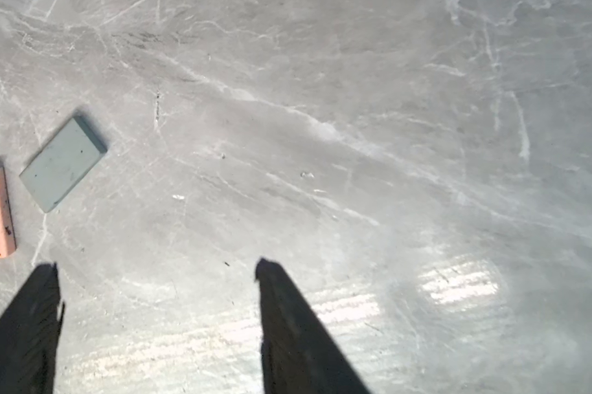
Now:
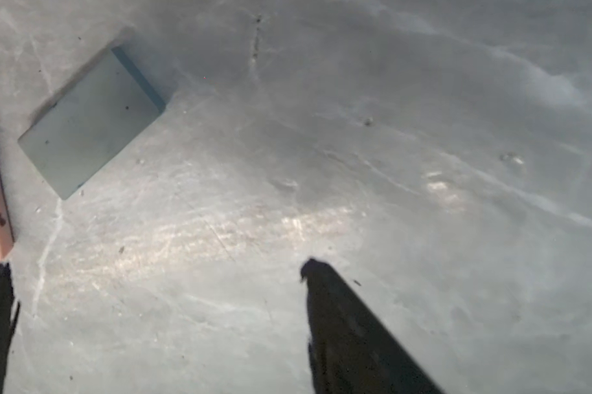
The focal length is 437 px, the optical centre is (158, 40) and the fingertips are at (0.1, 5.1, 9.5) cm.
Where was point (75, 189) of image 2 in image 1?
[53, 208]
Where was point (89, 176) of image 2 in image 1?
[61, 198]
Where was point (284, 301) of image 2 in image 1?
[184, 280]
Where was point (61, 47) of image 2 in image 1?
[46, 117]
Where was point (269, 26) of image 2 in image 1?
[164, 100]
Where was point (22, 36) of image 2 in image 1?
[25, 111]
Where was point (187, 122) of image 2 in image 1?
[120, 161]
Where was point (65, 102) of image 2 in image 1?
[46, 150]
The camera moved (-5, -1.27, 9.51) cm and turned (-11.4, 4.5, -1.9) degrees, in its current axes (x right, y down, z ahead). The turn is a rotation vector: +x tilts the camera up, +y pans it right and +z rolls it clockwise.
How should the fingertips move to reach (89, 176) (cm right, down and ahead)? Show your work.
Same point in image 1: (61, 198)
Lens distortion: small, but non-square pixels can throw off triangulation
Depth by eye ≈ 14.2 cm
Right of the camera ≈ -2.2 cm
Down from the camera ≈ 4.1 cm
Offset = (right, down, depth) - fingertips = (-2.2, 4.1, 14.2) - (0.1, 5.1, 9.5) = (-2.3, -1.0, 4.7) cm
Between the fingers? no
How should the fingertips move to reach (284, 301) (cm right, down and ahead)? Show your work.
Same point in image 1: (184, 280)
Lens distortion: small
Corrected for the turn = (184, 280) rotated by (11.4, -4.5, 1.9) degrees = (143, 177)
Shift in x = 143 - 284 = -141 px
Pixels from centre = 143 - 158 = -15 px
Depth = (focal length × move right - pixels from centre × move ahead) / shift = (437 × (-5) - (-15) × 9.51) / (-141) = (-2185 - (-142.65)) / (-141) = -2042.35 / (-141) = 14.5 cm
Right of the camera ≈ 4.2 cm
Down from the camera ≈ 8.1 cm
Offset = (right, down, depth) - fingertips = (4.2, 8.1, 14.5) - (0.1, 5.1, 9.5) = (4.1, 3.0, 5.0) cm
Between the fingers? no
